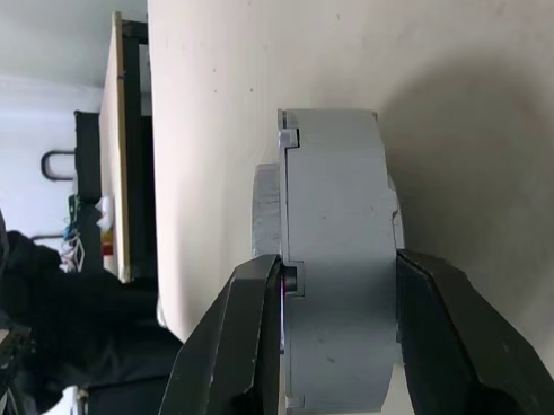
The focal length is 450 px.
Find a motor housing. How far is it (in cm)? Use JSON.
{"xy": [341, 319], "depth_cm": 9.5}
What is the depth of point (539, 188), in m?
0.10
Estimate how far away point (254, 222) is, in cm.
10.9
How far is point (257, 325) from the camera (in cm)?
7.0
